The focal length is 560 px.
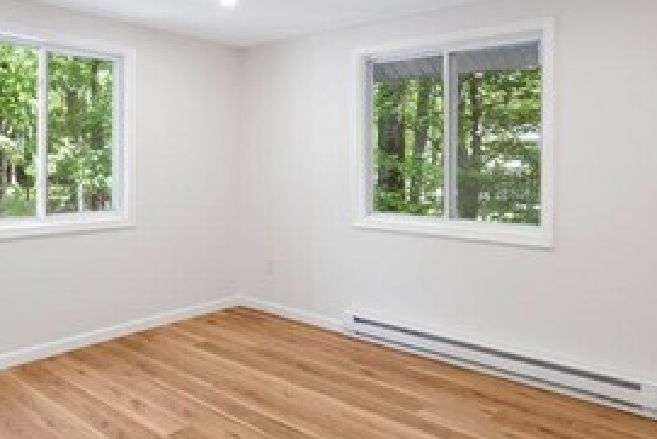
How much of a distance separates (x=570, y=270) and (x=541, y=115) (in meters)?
0.92

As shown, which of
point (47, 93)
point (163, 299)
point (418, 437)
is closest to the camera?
point (418, 437)

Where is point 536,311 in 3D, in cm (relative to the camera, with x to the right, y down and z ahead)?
(117, 51, 374)

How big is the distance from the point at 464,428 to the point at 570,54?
2.17 metres

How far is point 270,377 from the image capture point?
3571mm

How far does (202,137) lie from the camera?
466cm

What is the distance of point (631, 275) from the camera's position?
346 centimetres

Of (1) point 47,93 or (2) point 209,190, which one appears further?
(2) point 209,190

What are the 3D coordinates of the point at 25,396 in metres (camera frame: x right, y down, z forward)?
(-1.73, 0.98, 3.03)

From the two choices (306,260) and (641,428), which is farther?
(306,260)

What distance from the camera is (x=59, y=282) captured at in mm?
3680

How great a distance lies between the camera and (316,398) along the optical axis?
3313 millimetres

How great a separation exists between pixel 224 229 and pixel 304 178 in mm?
899

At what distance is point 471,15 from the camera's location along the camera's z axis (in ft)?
12.5

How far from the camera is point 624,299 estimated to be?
3488 mm

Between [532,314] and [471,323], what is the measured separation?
38cm

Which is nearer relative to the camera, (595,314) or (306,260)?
(595,314)

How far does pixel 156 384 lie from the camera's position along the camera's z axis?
332cm

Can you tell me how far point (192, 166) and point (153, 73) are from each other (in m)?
0.84

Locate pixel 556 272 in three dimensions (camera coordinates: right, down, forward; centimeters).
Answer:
(126, 27, 367)

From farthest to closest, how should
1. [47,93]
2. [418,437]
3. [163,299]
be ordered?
1. [163,299]
2. [47,93]
3. [418,437]

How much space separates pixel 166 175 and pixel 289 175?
1033 mm

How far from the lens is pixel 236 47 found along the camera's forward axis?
4900mm
